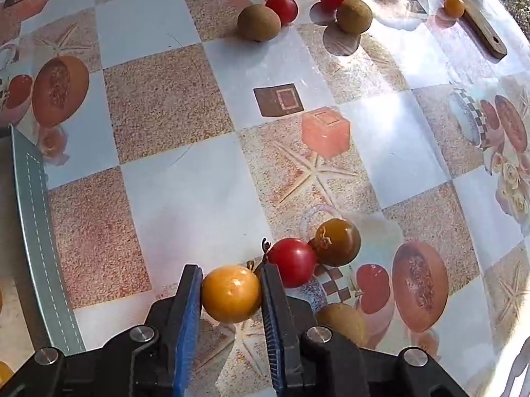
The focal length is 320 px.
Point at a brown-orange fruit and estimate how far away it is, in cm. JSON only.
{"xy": [338, 242], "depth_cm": 13.7}
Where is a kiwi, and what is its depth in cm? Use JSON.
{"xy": [342, 322], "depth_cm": 12.5}
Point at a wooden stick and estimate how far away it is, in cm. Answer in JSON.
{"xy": [470, 12], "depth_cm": 20.7}
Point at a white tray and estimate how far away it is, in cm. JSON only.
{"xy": [34, 212], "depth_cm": 12.8}
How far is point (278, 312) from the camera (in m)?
0.085
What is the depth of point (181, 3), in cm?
19.0
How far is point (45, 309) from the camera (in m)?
0.109
